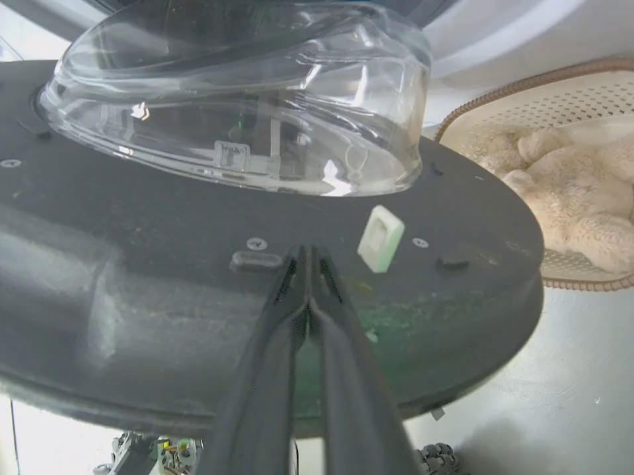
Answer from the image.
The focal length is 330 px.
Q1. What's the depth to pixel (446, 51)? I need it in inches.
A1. About 13.7in.

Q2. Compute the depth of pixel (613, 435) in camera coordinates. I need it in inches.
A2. About 17.2in.

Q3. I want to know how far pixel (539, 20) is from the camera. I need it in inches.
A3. About 10.5in.

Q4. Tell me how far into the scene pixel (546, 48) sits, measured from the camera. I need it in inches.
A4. About 11.8in.

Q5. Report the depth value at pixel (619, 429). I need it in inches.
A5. About 16.9in.

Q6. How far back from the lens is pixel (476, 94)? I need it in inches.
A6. About 17.0in.

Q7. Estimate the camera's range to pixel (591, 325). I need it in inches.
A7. About 18.3in.

